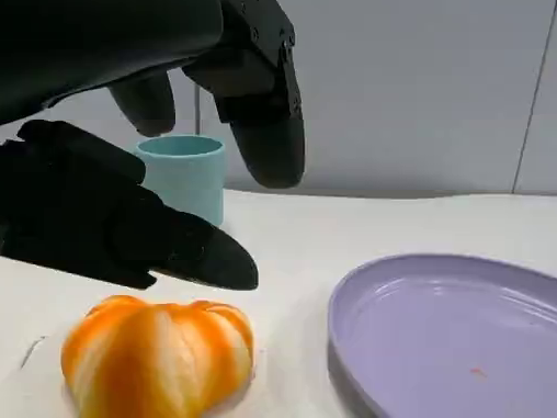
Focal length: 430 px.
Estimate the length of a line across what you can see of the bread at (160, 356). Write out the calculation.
Real size ≈ 10.5 cm
Edge pixels: (60, 356), (254, 356)
Size in pixels = 254 - 60 = 194 px
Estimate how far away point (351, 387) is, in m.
0.241
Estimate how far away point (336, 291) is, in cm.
28.2
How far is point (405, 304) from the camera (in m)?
0.298
